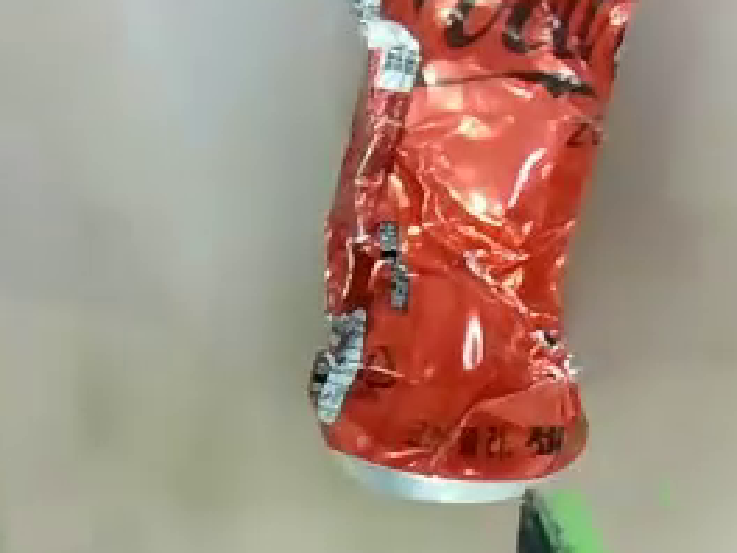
How much is the distance from pixel (18,417) to pixel (135,395)? [cm]
=> 2.9
Depth-wise, pixel (408,160) or pixel (704,495): which comes first?
=> pixel (408,160)
How far back is pixel (18,417) relative to pixel (501,389), as seen by the camera? [cm]
=> 4.7
